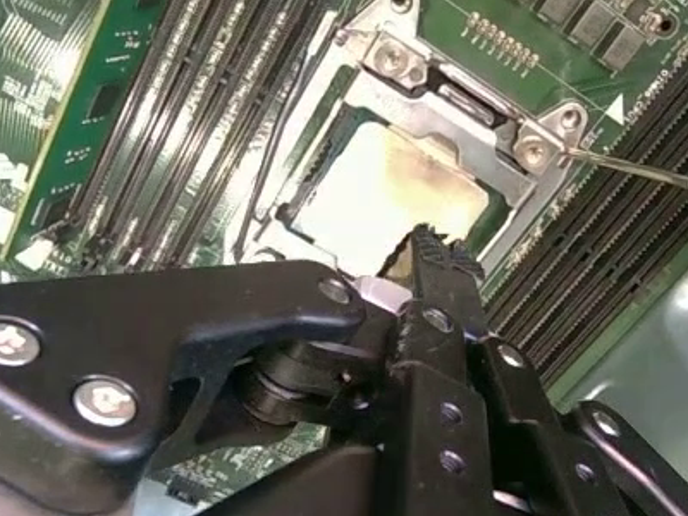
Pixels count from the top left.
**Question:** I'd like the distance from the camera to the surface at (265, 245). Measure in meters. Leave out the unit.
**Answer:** 0.204

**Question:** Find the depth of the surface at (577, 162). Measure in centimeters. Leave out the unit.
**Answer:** 19.4

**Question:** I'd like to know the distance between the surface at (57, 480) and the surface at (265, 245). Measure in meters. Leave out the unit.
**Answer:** 0.140

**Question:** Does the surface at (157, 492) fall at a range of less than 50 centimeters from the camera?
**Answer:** Yes

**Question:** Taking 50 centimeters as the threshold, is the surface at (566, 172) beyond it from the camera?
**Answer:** No

